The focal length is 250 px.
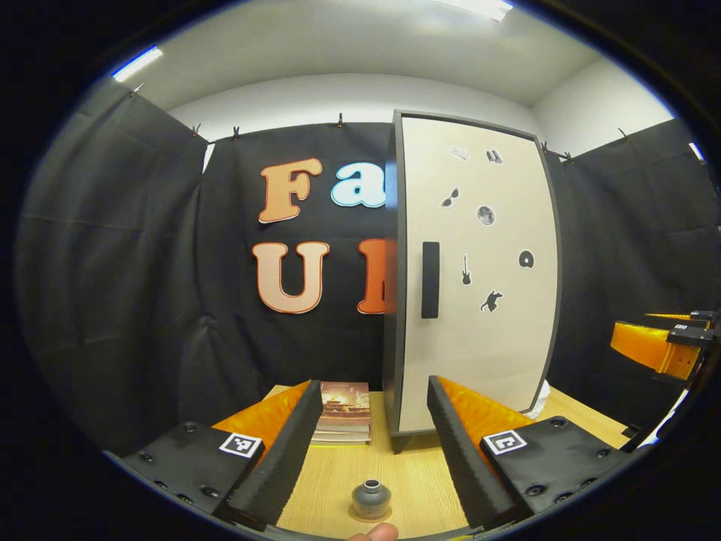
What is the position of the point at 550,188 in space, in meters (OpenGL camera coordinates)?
(0.441, 0.224, -0.409)

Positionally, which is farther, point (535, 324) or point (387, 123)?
point (387, 123)

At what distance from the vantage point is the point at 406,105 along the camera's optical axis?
3.389ft

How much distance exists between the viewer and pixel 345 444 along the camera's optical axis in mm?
513

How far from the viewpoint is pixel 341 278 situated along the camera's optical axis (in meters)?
0.930

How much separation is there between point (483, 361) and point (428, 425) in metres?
0.218

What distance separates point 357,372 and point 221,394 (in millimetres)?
662

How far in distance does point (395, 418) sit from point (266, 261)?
31.59 inches

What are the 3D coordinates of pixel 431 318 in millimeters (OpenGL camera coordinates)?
(128, -100, -421)

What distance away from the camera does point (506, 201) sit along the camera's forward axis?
1.353 feet

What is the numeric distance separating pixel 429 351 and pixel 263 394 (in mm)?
976

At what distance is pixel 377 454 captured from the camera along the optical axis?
1.579ft

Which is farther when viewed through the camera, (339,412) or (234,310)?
(234,310)

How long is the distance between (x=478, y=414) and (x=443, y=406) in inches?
0.82

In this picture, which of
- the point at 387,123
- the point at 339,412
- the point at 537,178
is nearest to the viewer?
the point at 537,178

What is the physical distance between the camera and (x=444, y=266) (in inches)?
16.37

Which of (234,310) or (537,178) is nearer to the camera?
(537,178)

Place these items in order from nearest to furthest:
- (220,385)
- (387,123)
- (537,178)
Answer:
(537,178)
(220,385)
(387,123)

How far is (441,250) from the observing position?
417 millimetres

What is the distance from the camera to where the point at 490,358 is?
1.372 ft

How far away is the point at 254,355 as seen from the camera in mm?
974

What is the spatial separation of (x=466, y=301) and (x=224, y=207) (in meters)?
1.041

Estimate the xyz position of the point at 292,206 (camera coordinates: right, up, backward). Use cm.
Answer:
(-28.7, 30.5, -96.0)
